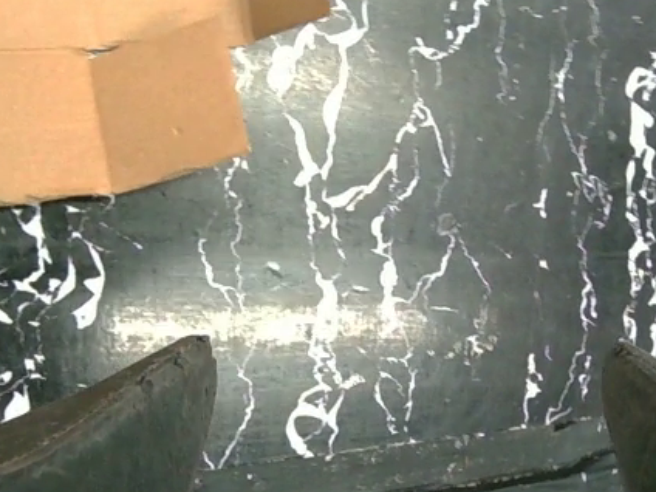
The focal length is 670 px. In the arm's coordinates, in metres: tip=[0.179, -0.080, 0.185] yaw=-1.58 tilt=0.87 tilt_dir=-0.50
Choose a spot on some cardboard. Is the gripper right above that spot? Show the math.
Cardboard: at (6, 28)
Spot straight below the gripper: (223, 265)
Offset right in the picture ≈ -0.078 m
Offset up in the picture ≈ 0.093 m
Picture right, in the arm's axes = (cos(yaw), sin(yaw)) = (cos(-1.58), sin(-1.58)) = (-0.009, -1.000)
Picture up, in the arm's axes = (-sin(yaw), cos(yaw)) = (1.000, -0.009)
Move = offset right × picture right + offset up × picture up = -0.078 × (-0.009, -1.000) + 0.093 × (1.000, -0.009) = (0.094, 0.077) m
Target = tip + move = (0.179, -0.080) + (0.094, 0.077) = (0.273, -0.003) m
Distance to move = √(0.094² + 0.077²) = 0.122 m
Lined up (within 0.02 m)? 0.122 ≥ 0.02, so no
